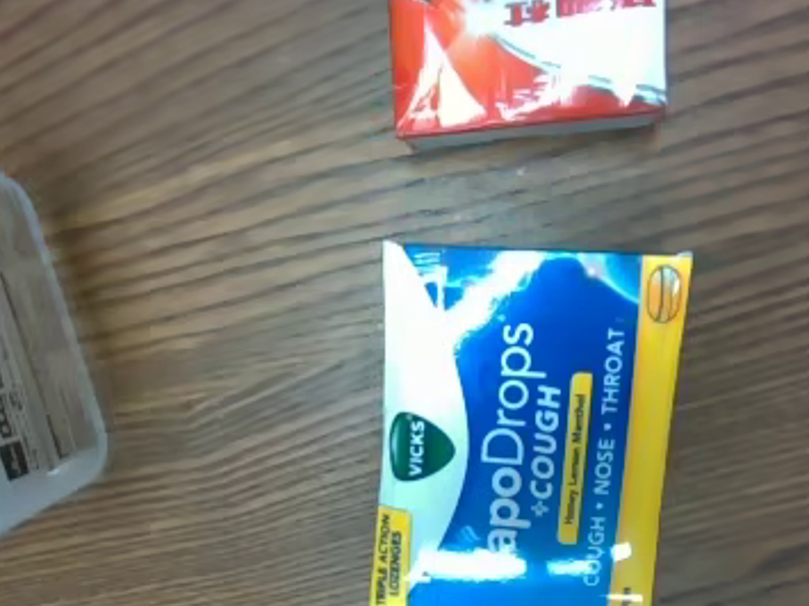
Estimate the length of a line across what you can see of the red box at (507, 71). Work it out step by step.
Physical span ~ 6.9 cm
Edges: (393, 71), (664, 71)
Span in pixels = 664 - 393 = 271 px
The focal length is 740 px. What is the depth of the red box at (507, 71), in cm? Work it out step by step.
Depth = focal length * physical span / span in pixels = 740 * 6.9 / 271 = 18.8 cm
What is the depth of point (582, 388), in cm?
19.7
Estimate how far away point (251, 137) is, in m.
0.237
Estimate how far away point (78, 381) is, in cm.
24.7
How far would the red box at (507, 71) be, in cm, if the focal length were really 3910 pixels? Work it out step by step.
Depth = focal length * physical span / span in pixels = 3910 * 6.9 / 271 = 99.6 cm
